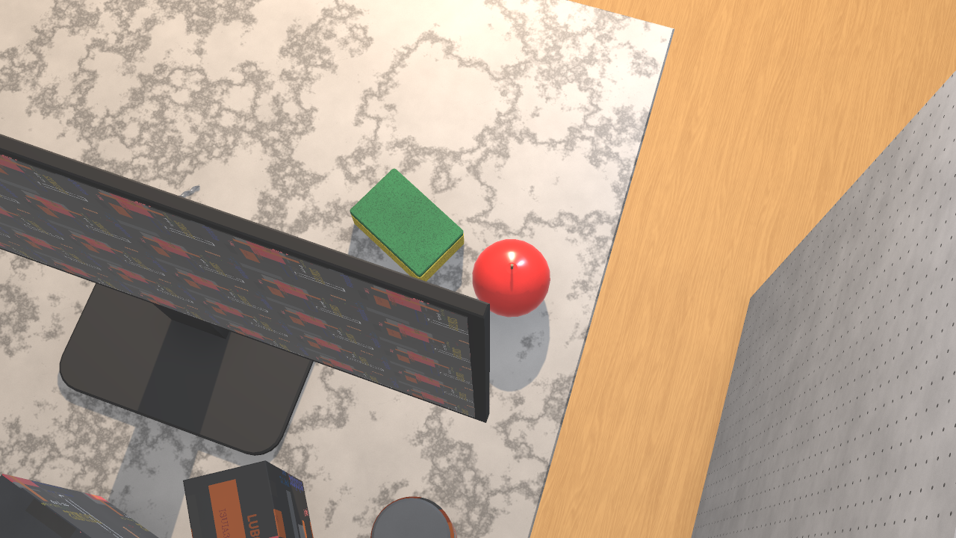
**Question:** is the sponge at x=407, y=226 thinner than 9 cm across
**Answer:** Yes

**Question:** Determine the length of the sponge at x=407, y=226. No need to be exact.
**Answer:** 10 cm

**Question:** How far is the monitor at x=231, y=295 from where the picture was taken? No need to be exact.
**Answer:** 73 cm

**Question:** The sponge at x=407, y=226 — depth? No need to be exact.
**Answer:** 103 cm

